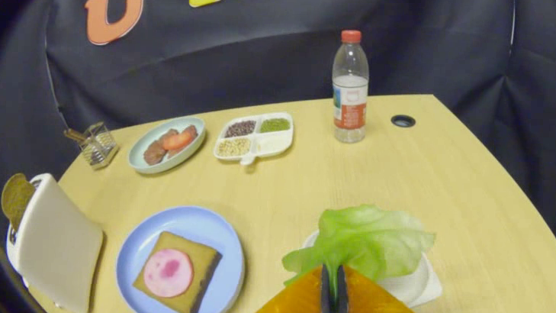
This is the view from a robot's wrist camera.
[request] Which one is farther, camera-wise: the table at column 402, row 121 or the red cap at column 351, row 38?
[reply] The table.
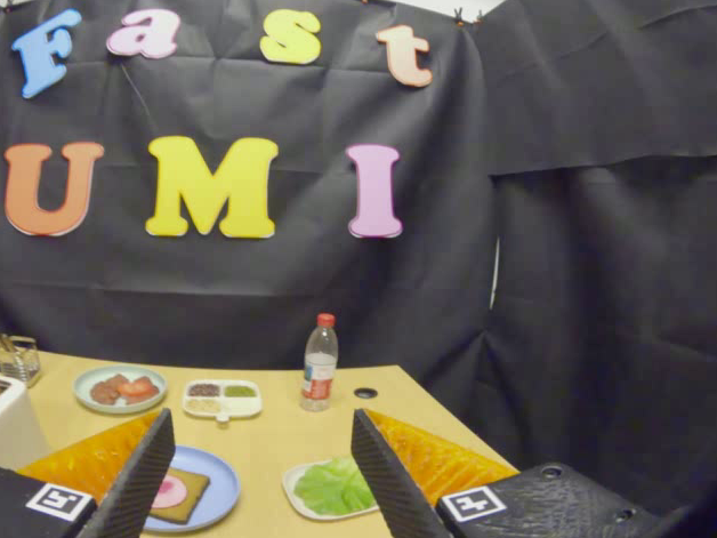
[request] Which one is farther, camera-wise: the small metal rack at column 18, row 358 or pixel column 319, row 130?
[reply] Pixel column 319, row 130.
